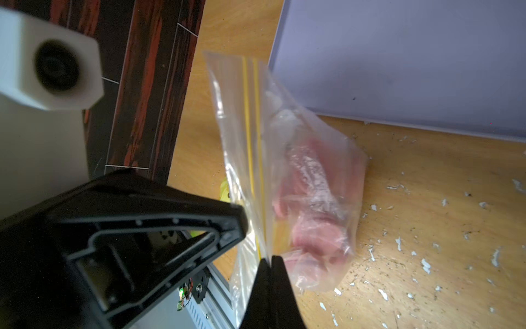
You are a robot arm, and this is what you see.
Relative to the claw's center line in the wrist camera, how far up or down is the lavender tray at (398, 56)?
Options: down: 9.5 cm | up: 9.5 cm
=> up: 9.5 cm
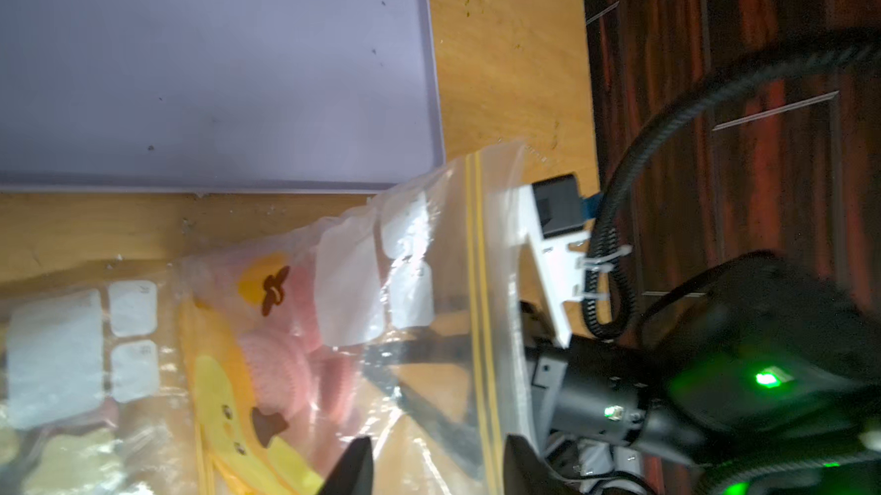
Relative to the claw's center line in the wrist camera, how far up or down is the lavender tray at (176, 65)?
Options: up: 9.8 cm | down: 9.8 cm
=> up: 9.8 cm
